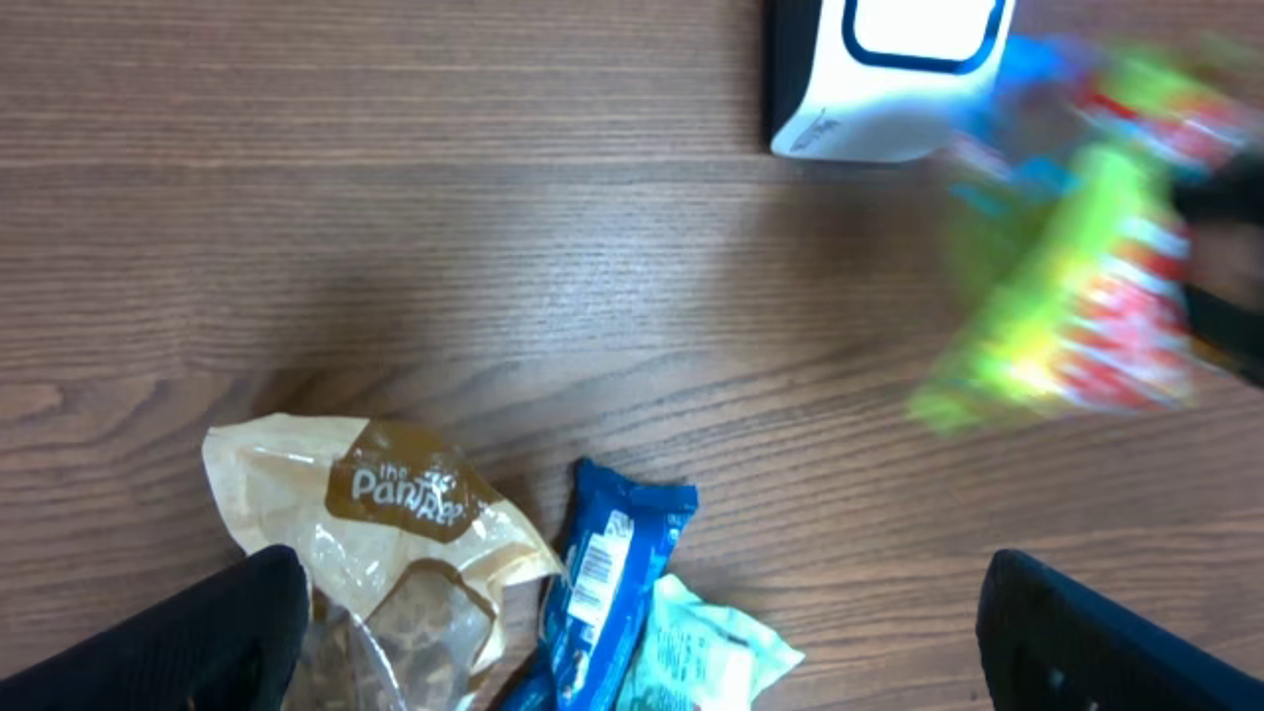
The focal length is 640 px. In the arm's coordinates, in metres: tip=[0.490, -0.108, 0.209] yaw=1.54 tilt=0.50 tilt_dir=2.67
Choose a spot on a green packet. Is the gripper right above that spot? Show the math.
Green packet: pixel (713, 658)
Spot straight below the gripper: (530, 424)
Error right in the image ≈ 0.078 m
Error up in the image ≈ -0.101 m
Image right, in the arm's axes = (cos(yaw), sin(yaw)) = (cos(1.54), sin(1.54)) = (0.031, 1.000)
Image up, in the arm's axes = (-sin(yaw), cos(yaw)) = (-1.000, 0.031)
Move = error right × image right + error up × image up = 0.078 × (0.031, 1.000) + (-0.101) × (-1.000, 0.031) = (0.103, 0.075) m
Goal = tip + move = (0.490, -0.108) + (0.103, 0.075) = (0.593, -0.033) m
Distance to move = √(0.103² + 0.075²) = 0.127 m
Lined up (within 0.02 m)? 0.127 ≥ 0.02, so no
